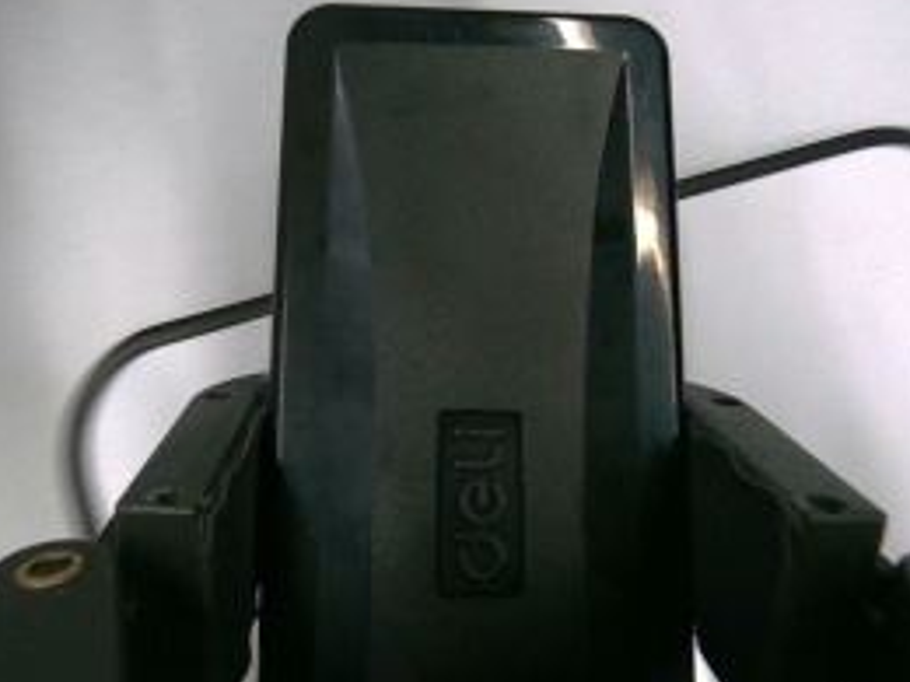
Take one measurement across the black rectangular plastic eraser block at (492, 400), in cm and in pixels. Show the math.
Physical size ≈ 4.2 cm
Endpoints: (278, 400), (677, 400)
Apparent size = 677 - 278 = 399 px
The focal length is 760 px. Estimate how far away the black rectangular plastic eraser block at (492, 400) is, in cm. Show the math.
Distance = focal length × physical size / apparent size = 760 × 4.2 / 399 = 8.0 cm
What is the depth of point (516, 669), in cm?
7.6
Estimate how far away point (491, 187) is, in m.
0.08
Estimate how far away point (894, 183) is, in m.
0.14
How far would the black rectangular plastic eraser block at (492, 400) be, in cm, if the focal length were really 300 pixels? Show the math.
Distance = focal length × physical size / apparent size = 300 × 4.2 / 399 = 3.2 cm
